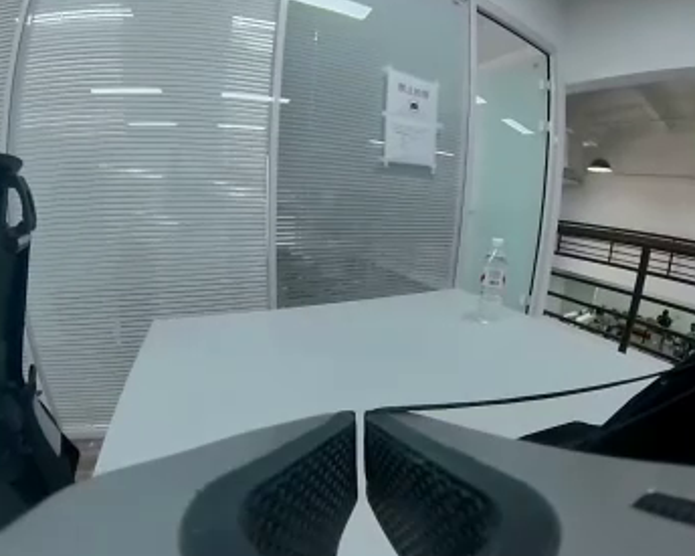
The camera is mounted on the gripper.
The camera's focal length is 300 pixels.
Question: If I'm looking through this camera, how far away is the point at (227, 79)? Use a full sentence.
Answer: Looking through the camera, the point at (227, 79) is about 99.4 centimetres away.

Question: I want to know how far the point at (227, 79) is from the point at (360, 23). Use a full sentence.
Answer: The vector from the point at (227, 79) to the point at (360, 23) has a length of 67.9 centimetres.

Question: Next, the distance between the point at (245, 425) and the point at (512, 429). Use a full sentence.
Answer: As the crow flies, the point at (245, 425) to the point at (512, 429) is 36.9 centimetres.

Question: Between the point at (350, 203) and the point at (245, 425), which is further from where the shot was taken? Use a full sentence.
Answer: Between the point at (245, 425) and the point at (350, 203), the greater distance from the camera belongs to the point at (350, 203).

Question: What distance is the point at (360, 23) from the camera at? Use a full sentence.
Answer: The estimated depth of the point at (360, 23) from the camera is 113.4 centimetres.

Question: In terms of depth, which comes first from the camera: the point at (138, 195) or the point at (449, 91)? Use a full sentence.
Answer: Comparing the point at (138, 195) and the point at (449, 91), the smaller distance from the camera belongs to the point at (138, 195).

